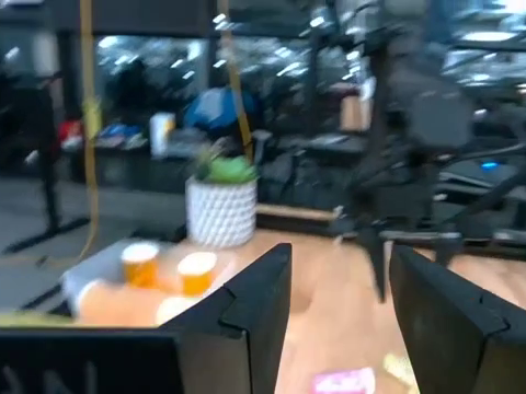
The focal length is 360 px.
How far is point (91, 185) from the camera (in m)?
3.27
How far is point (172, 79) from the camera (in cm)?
302.1
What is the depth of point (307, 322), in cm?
48.2
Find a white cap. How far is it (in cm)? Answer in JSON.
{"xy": [196, 264], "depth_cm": 48.1}
